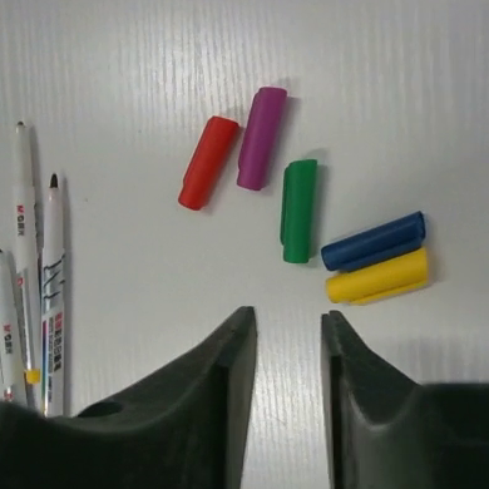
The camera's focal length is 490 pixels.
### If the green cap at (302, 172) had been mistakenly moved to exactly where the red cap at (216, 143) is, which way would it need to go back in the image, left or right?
Right

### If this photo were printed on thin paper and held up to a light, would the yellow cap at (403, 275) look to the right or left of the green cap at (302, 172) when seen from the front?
Right

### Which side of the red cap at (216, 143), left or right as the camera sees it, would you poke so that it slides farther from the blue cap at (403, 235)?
Right

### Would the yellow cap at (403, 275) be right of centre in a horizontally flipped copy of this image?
No

